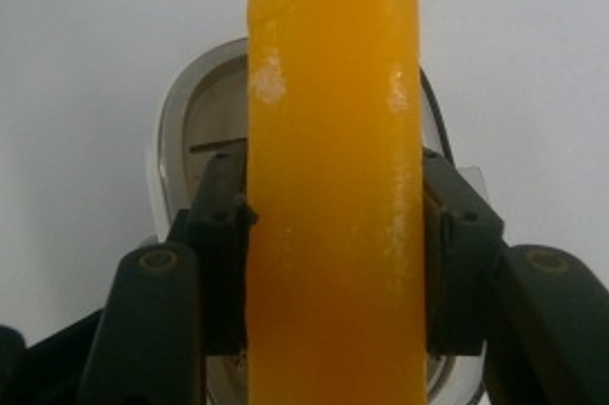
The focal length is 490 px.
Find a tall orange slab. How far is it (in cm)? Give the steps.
Position in the image: (334, 112)
Opposite edges: (247, 168), (423, 168)
Size in the image = 423 - 247 = 176 px
True size ≈ 2.9 cm
Depth = focal length * true size / size in the image = 490 * 2.9 / 176 = 8.1 cm
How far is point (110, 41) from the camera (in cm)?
19.4
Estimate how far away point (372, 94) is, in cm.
7.8
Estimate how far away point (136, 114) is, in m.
0.191
